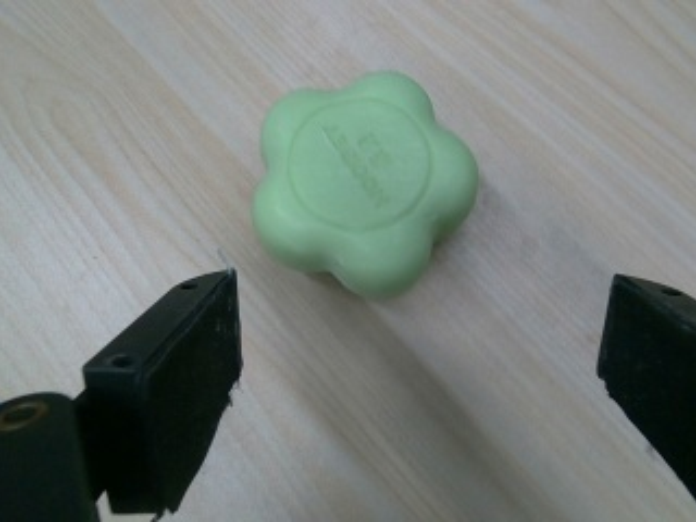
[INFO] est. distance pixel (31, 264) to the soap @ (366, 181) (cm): 11.8
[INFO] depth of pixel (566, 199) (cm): 15.9
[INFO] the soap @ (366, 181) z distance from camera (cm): 12.6
